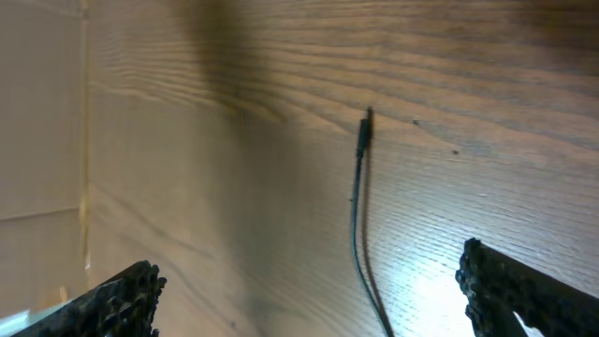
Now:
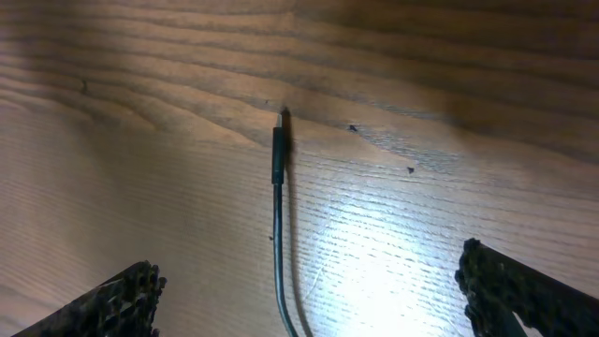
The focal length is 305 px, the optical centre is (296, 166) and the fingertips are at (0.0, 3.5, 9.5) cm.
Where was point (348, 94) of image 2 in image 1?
[414, 98]
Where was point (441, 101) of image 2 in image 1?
[479, 104]
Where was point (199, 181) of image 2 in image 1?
[305, 157]
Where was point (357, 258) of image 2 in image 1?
[412, 218]
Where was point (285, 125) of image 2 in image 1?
[369, 119]
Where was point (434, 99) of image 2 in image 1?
[475, 103]
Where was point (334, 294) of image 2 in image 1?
[392, 245]
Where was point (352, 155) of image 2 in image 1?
[414, 141]
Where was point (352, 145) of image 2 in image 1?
[414, 134]
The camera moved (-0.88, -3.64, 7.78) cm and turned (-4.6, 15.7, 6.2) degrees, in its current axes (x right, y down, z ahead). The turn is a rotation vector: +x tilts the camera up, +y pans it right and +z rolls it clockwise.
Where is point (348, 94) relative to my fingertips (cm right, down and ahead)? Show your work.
Same point in image 1: (414, 98)
Lens distortion: small
Corrected for the turn = (414, 98) rotated by (4.6, -15.7, -6.2) degrees = (318, 69)
Disparity in x = 318 − 348 = -30 px
Pixels from centre = 318 − 296 = 22 px
Depth = (focal length × move right − pixels from centre × move ahead) ÷ disparity = (305 × (-0.88) − 22 × 7.78) ÷ (-30) = (-268.4 − 171.16) ÷ (-30) = -439.56 ÷ (-30) = 14.7 cm
Right of the camera = (x − centre x) × depth ÷ focal length = (348 − 296) × 14.7 ÷ 305 = 2.5 cm
Down from the camera = (y − centre y) × depth ÷ focal length = (94 − 166) × 14.7 ÷ 305 = -3.5 cm
Offset = (right, down, depth) − fingertips = (2.5, -3.5, 14.7) − (0.0, 3.5, 9.5) = (2.5, -7.0, 5.2) cm
Would the fingertips close on that exact spot? no
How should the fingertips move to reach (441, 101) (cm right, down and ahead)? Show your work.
Same point in image 1: (479, 104)
Lens distortion: small
Corrected for the turn = (479, 104) rotated by (4.6, -15.7, -6.2) degrees = (374, 73)
Disparity in x = 374 − 441 = -67 px
Pixels from centre = 374 − 296 = 78 px
Depth = (focal length × move right − pixels from centre × move ahead) ÷ disparity = (305 × (-0.88) − 78 × 7.78) ÷ (-67) = (-268.4 − 606.84) ÷ (-67) = -875.24 ÷ (-67) = 13.1 cm
Right of the camera = (x − centre x) × depth ÷ focal length = (441 − 296) × 13.1 ÷ 305 = 6.2 cm
Down from the camera = (y − centre y) × depth ÷ focal length = (101 − 166) × 13.1 ÷ 305 = -2.8 cm
Offset = (right, down, depth) − fingertips = (6.2, -2.8, 13.1) − (0.0, 3.5, 9.5) = (6.2, -6.3, 3.6) cm
Would the fingertips close on that exact spot? no
